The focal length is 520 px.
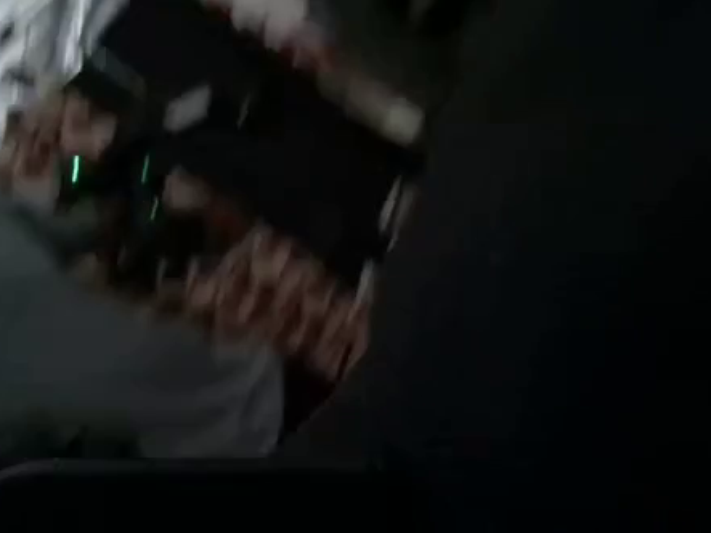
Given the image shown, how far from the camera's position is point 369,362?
7.6 centimetres

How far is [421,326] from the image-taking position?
7.0 cm

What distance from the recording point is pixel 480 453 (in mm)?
63

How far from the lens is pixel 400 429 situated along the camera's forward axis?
0.068 meters

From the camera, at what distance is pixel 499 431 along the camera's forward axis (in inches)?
2.47

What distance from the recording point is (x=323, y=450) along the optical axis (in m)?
0.062
